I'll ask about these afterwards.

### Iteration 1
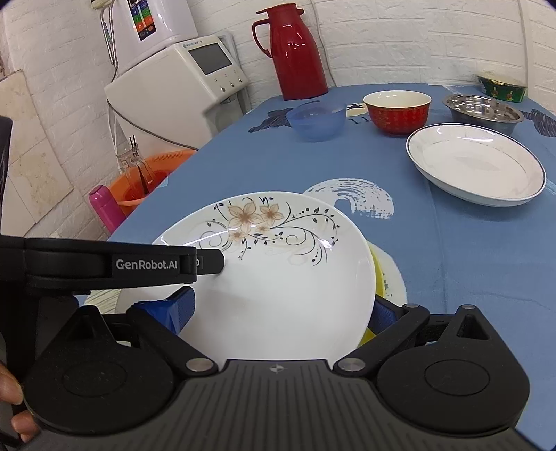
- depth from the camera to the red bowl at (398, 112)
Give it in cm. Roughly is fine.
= 31
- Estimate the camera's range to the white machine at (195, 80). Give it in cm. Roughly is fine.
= 61
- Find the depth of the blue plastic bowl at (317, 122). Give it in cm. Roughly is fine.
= 36

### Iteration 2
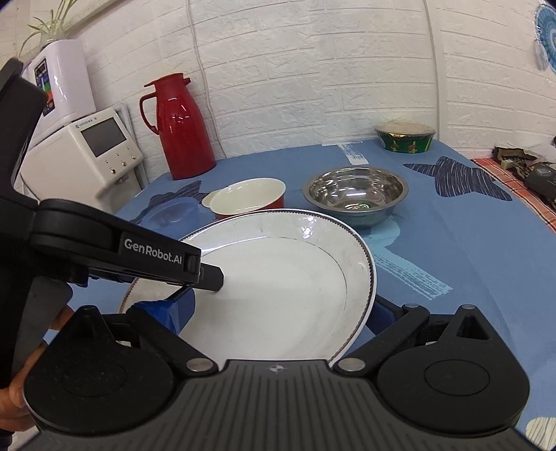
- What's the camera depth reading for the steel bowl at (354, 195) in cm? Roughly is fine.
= 38
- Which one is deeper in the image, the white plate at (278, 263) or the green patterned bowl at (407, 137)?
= green patterned bowl

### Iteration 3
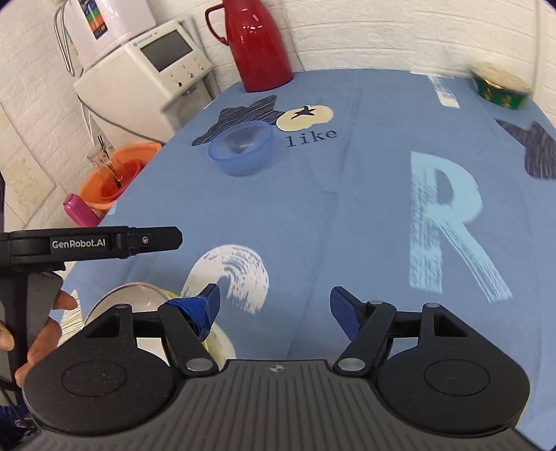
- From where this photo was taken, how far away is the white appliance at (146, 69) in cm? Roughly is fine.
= 52
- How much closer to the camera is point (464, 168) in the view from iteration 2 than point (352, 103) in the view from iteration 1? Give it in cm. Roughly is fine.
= 10
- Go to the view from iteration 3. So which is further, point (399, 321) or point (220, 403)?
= point (399, 321)

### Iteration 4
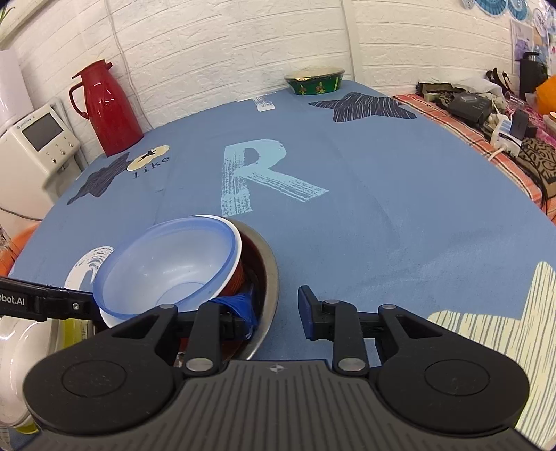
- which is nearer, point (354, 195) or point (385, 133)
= point (354, 195)
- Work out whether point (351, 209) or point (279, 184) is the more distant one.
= point (279, 184)
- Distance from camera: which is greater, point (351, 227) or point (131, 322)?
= point (351, 227)
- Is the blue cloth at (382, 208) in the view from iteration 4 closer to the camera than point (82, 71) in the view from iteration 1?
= yes
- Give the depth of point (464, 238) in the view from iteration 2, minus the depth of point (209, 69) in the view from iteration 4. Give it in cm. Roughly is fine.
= -38
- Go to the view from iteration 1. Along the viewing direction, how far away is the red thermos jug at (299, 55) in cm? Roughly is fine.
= 60
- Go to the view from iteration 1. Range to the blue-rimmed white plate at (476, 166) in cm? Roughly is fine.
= 24
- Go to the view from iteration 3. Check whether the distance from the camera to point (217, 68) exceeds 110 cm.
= no
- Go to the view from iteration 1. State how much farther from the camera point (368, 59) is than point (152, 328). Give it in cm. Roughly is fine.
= 55
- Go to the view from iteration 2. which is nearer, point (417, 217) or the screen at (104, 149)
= point (417, 217)
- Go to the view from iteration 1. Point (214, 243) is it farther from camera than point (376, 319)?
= yes
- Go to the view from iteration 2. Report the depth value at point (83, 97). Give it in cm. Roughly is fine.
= 56
